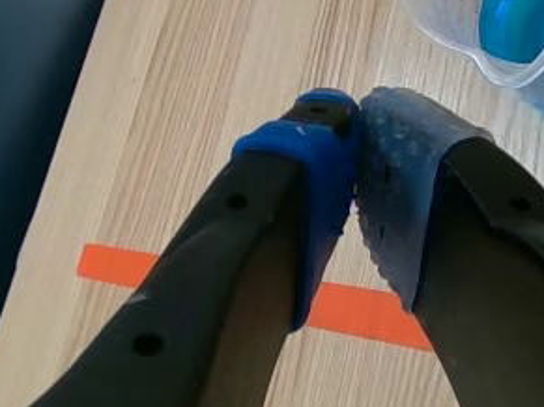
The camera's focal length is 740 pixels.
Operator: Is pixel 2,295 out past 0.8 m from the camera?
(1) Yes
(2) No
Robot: 2
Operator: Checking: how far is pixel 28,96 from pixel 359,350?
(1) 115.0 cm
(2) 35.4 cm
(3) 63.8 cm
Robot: 2
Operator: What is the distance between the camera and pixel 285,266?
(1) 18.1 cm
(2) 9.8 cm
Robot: 2
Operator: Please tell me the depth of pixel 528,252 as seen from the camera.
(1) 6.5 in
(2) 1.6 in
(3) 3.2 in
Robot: 3
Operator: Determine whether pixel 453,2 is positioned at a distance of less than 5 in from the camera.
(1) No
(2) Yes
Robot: 1
